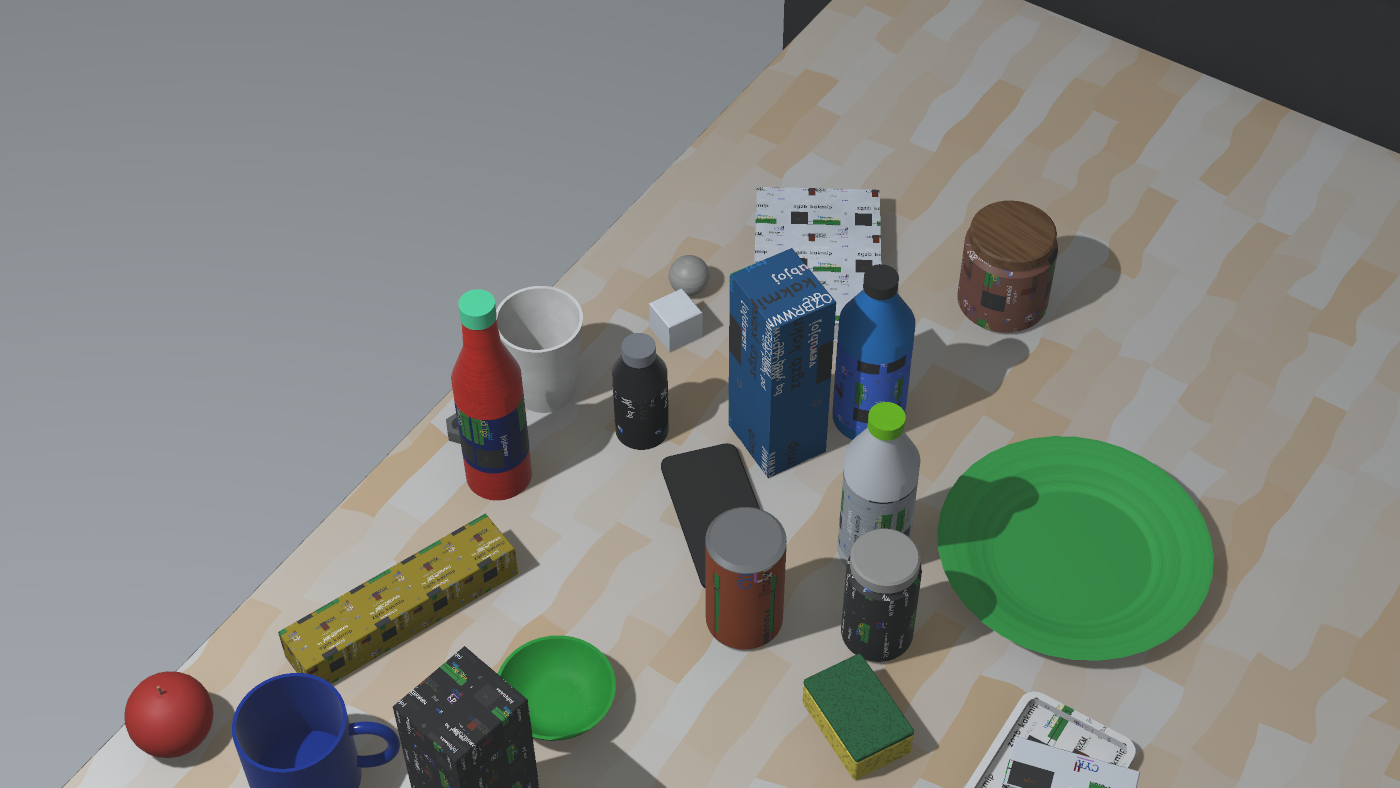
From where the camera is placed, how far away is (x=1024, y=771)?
4.802 feet

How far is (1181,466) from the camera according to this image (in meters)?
1.863

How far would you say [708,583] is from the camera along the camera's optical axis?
169.5 cm

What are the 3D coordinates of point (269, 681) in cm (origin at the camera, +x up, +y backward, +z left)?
(-22.7, -161.9, 33.9)

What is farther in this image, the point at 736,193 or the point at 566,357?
the point at 736,193

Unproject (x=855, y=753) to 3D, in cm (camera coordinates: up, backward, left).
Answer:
(-28.6, -163.6, -12.4)

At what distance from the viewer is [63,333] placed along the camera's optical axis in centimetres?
307.1

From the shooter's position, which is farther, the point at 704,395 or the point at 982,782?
the point at 704,395

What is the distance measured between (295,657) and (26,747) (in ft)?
3.584

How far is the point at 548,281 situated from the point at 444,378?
0.240 m

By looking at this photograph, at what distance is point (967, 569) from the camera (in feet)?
5.824

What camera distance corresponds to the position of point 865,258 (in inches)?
78.39

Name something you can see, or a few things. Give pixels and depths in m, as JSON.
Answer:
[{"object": "box", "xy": [400, 601], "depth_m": 1.725}, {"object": "cup", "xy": [540, 330], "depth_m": 1.905}]

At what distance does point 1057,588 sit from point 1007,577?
1.72 inches

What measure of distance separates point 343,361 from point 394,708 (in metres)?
1.604

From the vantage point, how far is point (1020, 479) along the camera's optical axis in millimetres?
1841

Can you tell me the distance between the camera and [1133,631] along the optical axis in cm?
173.5

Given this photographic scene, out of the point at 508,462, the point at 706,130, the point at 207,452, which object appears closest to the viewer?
the point at 508,462
